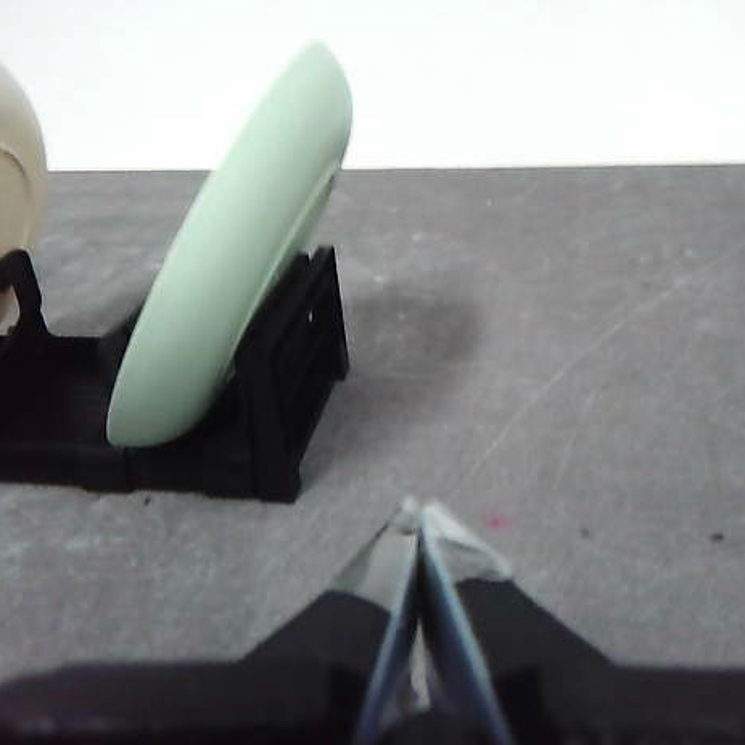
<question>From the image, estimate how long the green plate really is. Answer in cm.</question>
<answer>Approximately 17.6 centimetres.</answer>
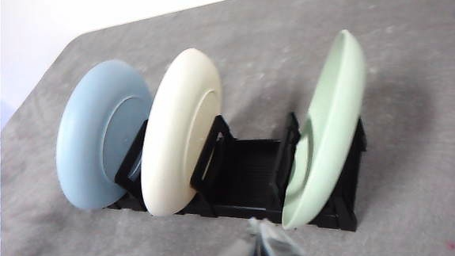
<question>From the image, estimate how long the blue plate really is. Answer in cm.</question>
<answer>Approximately 18.8 centimetres.</answer>
